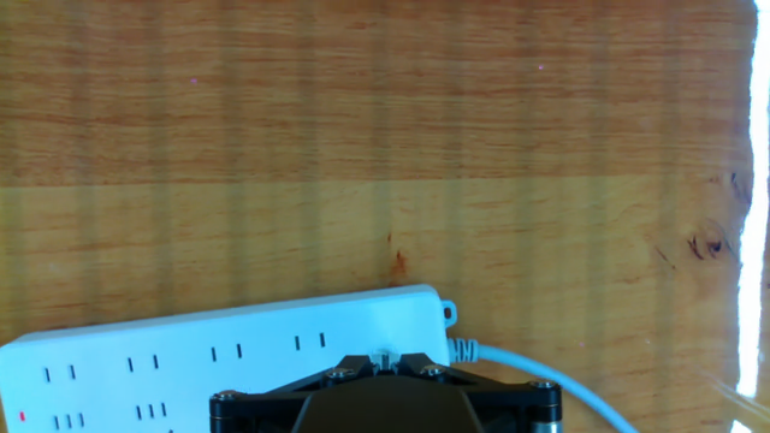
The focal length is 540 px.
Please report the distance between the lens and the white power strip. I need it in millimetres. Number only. 271
